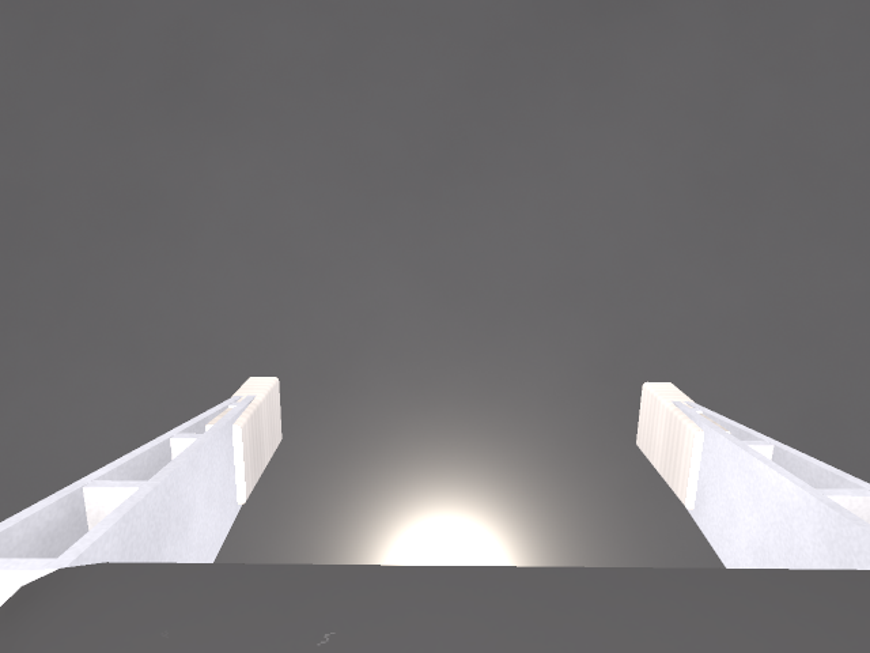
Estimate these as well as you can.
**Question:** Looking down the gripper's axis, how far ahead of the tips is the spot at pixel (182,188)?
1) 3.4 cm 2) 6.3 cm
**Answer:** 2)

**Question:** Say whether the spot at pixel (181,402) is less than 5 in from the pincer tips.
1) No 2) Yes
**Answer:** 2)

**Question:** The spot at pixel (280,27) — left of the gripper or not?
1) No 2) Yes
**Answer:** 2)

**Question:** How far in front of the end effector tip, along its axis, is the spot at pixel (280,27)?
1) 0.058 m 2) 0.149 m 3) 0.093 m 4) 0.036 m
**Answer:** 3)

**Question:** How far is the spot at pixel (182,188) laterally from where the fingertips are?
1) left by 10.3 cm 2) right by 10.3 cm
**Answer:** 1)

